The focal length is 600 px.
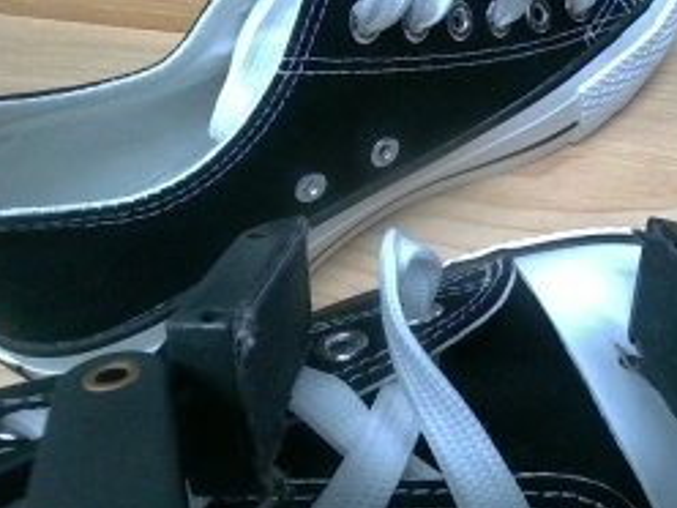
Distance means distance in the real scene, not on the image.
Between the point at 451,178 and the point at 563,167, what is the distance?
40 mm

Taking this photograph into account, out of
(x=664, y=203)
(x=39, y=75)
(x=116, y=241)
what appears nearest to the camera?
(x=116, y=241)

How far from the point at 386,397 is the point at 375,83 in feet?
0.25

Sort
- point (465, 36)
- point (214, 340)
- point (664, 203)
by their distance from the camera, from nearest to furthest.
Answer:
point (214, 340) < point (465, 36) < point (664, 203)

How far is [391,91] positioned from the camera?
0.479 ft

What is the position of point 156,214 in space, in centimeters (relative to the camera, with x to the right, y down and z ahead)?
(-3.8, -0.9, 13.2)

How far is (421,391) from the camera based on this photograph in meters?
0.09

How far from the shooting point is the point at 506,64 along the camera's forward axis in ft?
0.54

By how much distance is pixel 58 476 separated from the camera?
5.7 cm

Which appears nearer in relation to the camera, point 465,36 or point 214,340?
point 214,340

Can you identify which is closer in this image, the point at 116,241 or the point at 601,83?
the point at 116,241

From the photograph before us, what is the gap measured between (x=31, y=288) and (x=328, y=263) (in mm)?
82

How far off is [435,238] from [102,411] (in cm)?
13.3

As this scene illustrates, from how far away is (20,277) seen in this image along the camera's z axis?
128mm

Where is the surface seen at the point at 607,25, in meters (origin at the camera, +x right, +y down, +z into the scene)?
(0.085, -0.072, 0.176)

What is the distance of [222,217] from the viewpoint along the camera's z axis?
0.461 ft

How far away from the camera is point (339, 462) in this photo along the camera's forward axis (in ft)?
0.28

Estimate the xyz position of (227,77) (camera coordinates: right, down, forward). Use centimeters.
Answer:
(-2.7, -4.5, 15.4)

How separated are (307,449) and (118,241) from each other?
2.70 inches

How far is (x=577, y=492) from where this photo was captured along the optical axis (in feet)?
0.30

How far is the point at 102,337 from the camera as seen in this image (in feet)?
0.48

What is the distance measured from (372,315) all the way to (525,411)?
0.107 feet

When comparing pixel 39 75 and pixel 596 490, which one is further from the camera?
pixel 39 75
